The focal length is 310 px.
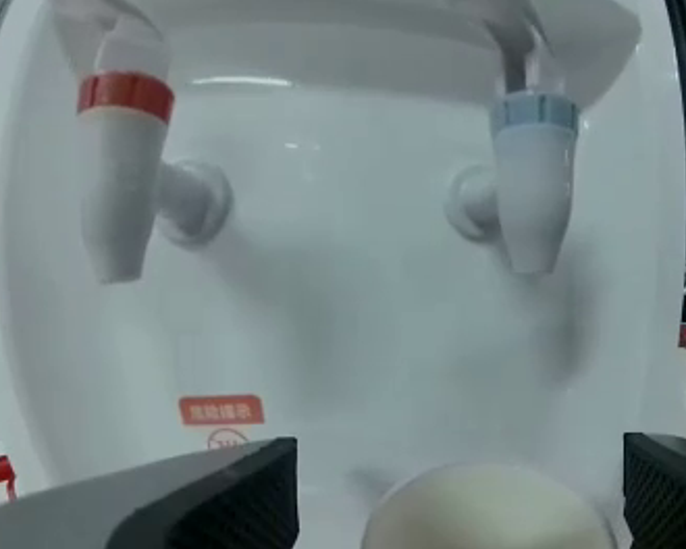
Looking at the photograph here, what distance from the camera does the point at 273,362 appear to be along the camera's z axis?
119 millimetres

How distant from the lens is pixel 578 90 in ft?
0.33

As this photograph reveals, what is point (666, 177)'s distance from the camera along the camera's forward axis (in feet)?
0.26

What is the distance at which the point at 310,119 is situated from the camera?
11.3 centimetres

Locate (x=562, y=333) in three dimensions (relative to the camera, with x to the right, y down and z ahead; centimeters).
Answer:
(9.4, 2.7, 11.3)

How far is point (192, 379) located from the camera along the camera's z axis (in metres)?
0.12

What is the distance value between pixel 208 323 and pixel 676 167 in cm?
19.9

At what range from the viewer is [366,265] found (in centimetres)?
11.6

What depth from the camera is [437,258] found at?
11.5 centimetres

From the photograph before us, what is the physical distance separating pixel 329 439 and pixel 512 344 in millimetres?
86

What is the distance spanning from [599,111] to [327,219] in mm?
125

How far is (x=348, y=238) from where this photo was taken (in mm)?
116

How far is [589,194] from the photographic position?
0.10 meters

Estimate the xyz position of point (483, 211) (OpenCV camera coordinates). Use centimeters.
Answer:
(5.1, -2.5, 11.0)

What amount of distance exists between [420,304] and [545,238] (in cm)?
5.8

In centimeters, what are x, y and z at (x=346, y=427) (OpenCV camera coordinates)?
(-0.1, 5.9, 11.9)

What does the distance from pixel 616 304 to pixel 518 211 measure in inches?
3.36

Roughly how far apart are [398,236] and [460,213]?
2.5cm
